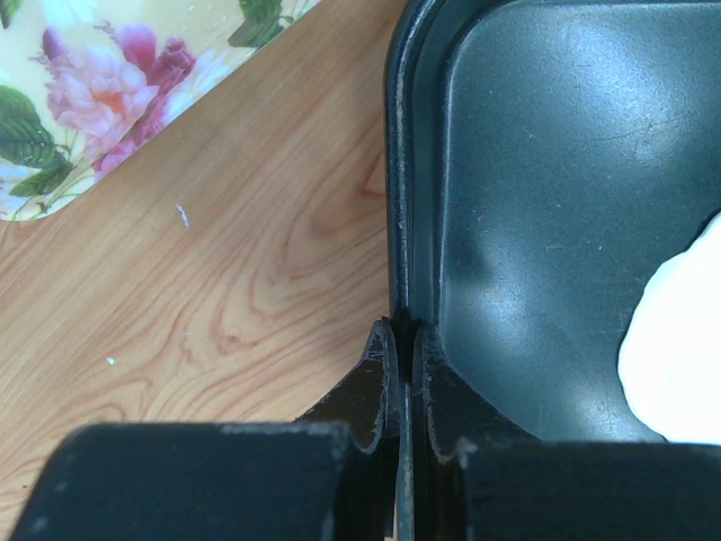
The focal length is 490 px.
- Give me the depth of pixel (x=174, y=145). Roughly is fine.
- 15 cm or so.
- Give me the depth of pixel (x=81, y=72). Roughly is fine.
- 14 cm or so.
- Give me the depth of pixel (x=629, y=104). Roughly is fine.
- 13 cm or so.
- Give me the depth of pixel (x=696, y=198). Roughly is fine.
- 14 cm or so.
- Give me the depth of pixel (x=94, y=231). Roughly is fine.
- 16 cm or so.
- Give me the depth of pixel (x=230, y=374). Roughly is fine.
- 18 cm or so.
